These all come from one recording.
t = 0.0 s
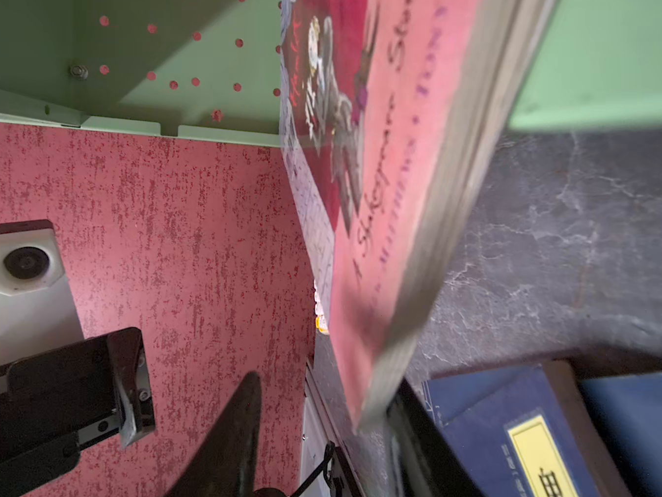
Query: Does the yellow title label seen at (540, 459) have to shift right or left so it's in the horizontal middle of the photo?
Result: left
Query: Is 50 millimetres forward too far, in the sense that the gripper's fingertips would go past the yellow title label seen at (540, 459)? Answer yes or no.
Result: yes
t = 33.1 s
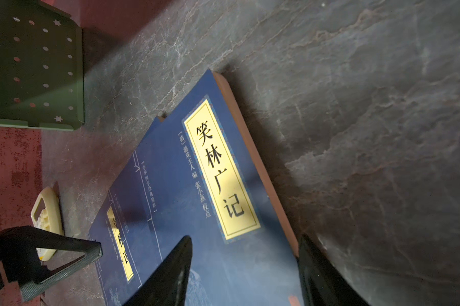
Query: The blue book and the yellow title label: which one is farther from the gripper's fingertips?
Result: blue book
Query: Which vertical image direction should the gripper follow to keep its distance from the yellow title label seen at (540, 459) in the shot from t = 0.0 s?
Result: up
